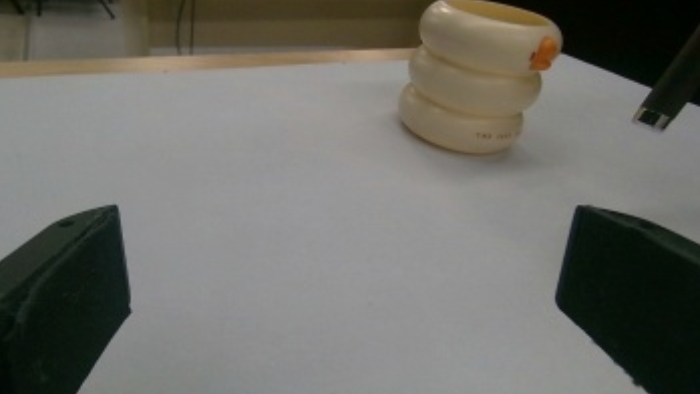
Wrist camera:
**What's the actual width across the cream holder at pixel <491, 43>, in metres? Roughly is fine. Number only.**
0.10

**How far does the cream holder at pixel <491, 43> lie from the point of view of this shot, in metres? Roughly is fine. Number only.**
0.30

